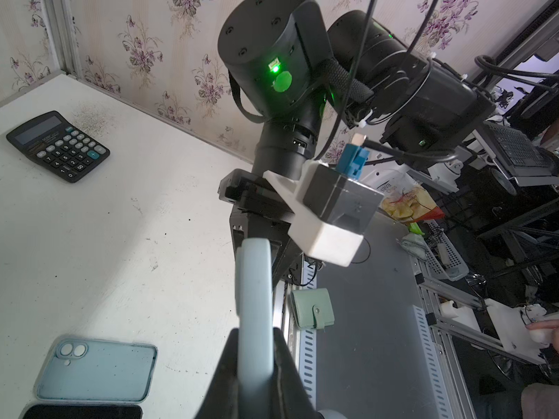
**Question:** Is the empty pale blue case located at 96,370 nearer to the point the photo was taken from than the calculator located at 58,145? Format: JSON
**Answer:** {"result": true}

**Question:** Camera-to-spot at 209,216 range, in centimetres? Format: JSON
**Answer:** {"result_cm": 58.2}

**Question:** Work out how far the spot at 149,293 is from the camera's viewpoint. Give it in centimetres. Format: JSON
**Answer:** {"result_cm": 43.3}

